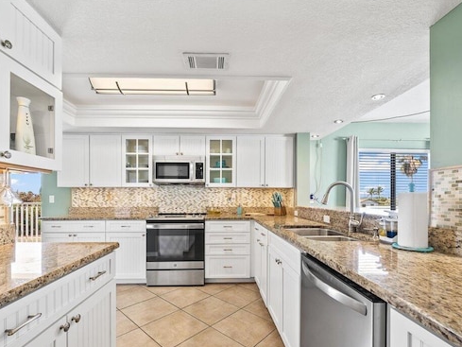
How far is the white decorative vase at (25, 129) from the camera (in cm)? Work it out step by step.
Opposite edges: (22, 96), (25, 152)
Actual size ≈ 29.4 cm
Apparent size = sqrt((25 - 22)^2 + (152 - 96)^2) = 56 px
Focal length ≈ 230 px
Depth = focal length * actual size / apparent size = 230 * 29.4 / 56 = 120.8 cm
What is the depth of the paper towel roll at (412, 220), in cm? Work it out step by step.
Opposite edges: (413, 192), (412, 250)
Actual size ≈ 31.2 cm
Apparent size = sqrt((413 - 412)^2 + (250 - 192)^2) = 58 px
Depth = focal length * actual size / apparent size = 230 * 31.2 / 58 = 123.7 cm
